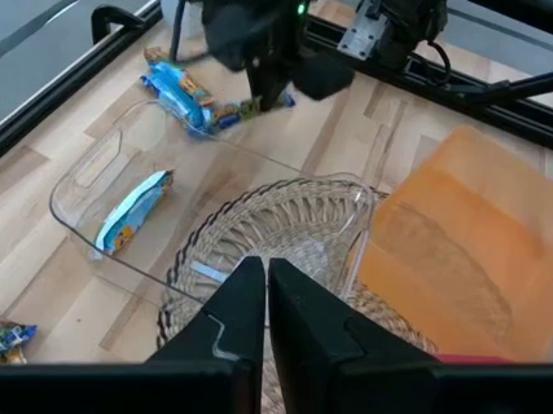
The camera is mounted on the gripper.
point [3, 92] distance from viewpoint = 156.0 centimeters
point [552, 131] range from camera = 66.9 centimeters
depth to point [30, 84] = 160.9 centimeters
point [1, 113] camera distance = 150.2 centimeters
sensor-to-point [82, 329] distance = 37.3 centimeters
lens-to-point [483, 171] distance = 57.0 centimeters
